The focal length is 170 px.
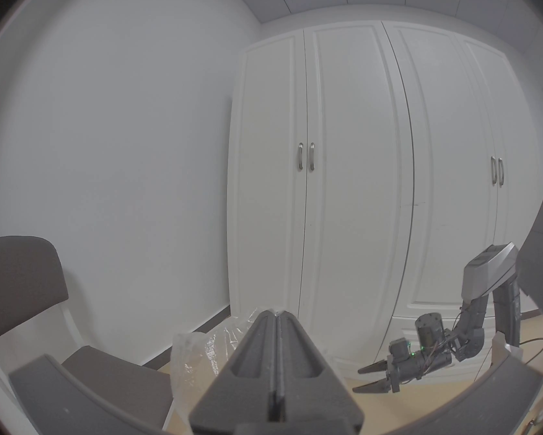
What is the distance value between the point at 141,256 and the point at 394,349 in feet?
2.973

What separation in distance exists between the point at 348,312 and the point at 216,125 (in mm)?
1244

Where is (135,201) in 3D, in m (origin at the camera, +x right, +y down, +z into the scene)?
(-0.569, -0.072, 0.582)

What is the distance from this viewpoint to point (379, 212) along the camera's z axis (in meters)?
0.531

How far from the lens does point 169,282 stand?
0.728 metres

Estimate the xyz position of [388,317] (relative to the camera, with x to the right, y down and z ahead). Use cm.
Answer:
(47.2, 39.6, 51.4)

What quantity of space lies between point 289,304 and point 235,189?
599mm

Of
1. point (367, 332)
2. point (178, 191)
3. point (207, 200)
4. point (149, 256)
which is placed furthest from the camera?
point (207, 200)

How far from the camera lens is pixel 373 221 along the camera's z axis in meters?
0.542

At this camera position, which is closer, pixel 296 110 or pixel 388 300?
pixel 388 300

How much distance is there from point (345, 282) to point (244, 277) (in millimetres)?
476

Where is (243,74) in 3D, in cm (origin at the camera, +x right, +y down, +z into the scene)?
(-15.7, -78.9, 74.6)

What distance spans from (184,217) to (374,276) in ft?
3.023

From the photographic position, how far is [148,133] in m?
0.589

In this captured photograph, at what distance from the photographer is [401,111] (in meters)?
0.457

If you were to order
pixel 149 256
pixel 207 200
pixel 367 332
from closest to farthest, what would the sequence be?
1. pixel 367 332
2. pixel 149 256
3. pixel 207 200

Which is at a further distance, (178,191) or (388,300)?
(178,191)

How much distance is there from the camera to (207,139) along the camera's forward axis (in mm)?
918

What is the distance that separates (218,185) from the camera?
1.043m

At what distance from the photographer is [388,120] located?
0.485 metres

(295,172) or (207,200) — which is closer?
(295,172)

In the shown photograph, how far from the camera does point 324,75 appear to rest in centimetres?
57.0

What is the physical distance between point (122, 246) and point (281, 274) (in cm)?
68.5
